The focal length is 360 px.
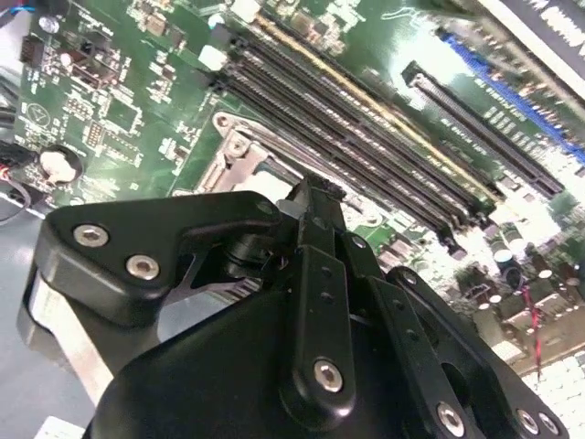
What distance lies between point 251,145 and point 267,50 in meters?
0.04

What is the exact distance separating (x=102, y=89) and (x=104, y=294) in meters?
0.15

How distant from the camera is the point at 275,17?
14.8 cm

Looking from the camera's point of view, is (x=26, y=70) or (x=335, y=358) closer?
(x=335, y=358)

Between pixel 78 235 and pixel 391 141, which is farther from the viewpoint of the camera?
pixel 391 141

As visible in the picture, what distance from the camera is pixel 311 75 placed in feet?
0.52

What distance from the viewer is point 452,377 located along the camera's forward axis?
0.312 ft

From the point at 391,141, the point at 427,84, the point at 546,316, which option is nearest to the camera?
the point at 427,84

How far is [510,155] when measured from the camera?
160 millimetres

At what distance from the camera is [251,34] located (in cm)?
15.0

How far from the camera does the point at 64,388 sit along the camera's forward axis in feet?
0.57

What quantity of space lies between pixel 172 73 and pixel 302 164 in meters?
0.07

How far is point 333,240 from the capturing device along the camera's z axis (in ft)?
0.38

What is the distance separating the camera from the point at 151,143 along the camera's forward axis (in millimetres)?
191

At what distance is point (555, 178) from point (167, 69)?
0.19 m

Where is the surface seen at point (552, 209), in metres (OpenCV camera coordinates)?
(0.132, -0.004, 0.181)

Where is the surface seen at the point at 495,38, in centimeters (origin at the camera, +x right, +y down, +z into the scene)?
(5.0, -4.4, 8.8)

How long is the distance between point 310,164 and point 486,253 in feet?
0.37

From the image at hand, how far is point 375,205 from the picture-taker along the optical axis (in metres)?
0.19

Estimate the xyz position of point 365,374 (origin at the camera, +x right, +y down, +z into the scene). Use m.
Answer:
(0.016, 0.033, 0.075)

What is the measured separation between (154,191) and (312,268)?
0.489 ft

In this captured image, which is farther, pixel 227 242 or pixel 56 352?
pixel 227 242

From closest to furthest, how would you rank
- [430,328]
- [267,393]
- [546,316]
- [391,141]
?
[267,393], [430,328], [391,141], [546,316]
